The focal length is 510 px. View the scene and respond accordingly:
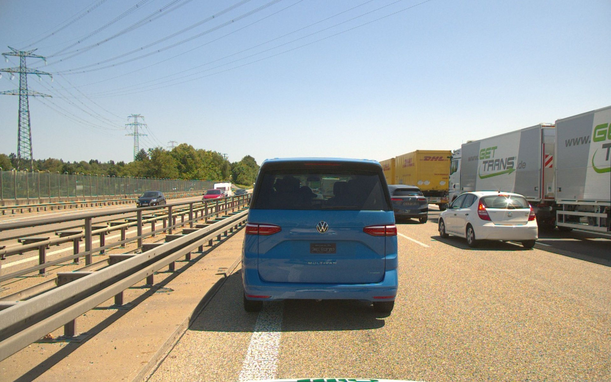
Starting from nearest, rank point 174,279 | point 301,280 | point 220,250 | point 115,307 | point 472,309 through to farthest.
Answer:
point 301,280 → point 115,307 → point 472,309 → point 174,279 → point 220,250

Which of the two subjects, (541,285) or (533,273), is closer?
(541,285)

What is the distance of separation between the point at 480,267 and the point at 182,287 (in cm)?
590

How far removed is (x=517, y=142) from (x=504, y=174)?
152 centimetres

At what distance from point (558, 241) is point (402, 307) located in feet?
38.7

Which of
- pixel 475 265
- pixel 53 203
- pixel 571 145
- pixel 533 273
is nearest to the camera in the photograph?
pixel 533 273

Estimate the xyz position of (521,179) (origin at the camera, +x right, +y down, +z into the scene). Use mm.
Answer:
(7744, -298, 18844)

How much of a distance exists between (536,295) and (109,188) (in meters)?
64.6

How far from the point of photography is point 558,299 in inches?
289

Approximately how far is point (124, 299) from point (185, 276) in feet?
7.24

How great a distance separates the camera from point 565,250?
43.6 feet

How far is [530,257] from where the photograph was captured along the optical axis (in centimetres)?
1186

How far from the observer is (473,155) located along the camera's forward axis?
77.8 feet

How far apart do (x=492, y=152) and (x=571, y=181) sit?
6411mm

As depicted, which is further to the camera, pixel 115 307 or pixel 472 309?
pixel 472 309

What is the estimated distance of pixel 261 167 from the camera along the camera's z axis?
5.72 metres

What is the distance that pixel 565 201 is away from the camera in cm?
1583

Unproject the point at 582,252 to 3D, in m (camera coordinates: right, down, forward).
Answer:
(6.77, 1.53, 12.78)

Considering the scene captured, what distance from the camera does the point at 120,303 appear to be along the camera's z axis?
616 cm

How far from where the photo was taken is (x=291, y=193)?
19.2 feet

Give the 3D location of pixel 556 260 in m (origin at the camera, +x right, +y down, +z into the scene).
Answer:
(5.43, 1.53, 11.37)

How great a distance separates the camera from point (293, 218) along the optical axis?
5614 millimetres

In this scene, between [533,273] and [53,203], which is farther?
[53,203]
